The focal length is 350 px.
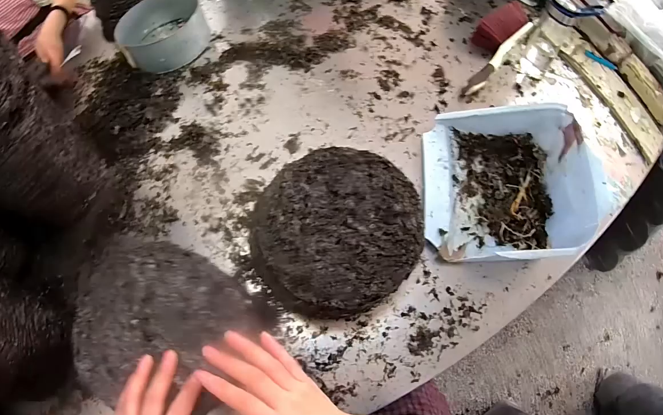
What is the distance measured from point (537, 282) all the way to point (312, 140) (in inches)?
16.95

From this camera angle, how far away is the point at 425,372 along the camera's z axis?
43.1 centimetres

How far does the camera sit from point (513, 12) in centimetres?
63.4

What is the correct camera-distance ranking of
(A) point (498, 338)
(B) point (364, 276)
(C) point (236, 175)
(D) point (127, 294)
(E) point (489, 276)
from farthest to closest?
(A) point (498, 338) → (C) point (236, 175) → (E) point (489, 276) → (B) point (364, 276) → (D) point (127, 294)

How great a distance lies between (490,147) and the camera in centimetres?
54.3

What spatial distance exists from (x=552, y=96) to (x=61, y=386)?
106.8 centimetres

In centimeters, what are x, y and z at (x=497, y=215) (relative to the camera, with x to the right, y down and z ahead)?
(25.3, 1.1, 48.9)

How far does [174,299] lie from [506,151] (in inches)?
21.16

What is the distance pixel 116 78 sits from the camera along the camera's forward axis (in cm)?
59.7

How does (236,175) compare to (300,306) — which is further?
(236,175)

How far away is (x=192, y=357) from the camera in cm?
30.5

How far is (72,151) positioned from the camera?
431 millimetres

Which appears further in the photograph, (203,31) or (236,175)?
(203,31)

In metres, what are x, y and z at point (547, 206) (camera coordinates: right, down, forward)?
(0.340, -0.002, 0.471)

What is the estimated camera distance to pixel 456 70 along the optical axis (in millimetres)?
625

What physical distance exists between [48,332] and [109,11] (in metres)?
0.658

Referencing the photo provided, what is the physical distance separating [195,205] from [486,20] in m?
0.687

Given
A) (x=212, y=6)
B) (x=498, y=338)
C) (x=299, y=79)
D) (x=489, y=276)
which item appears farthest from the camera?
(x=498, y=338)

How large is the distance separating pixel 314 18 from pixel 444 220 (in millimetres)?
488

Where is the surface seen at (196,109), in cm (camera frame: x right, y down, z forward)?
(-23.6, -17.6, 57.6)

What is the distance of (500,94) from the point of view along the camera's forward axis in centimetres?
60.8

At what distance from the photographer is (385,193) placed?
423mm

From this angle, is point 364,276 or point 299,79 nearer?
point 364,276
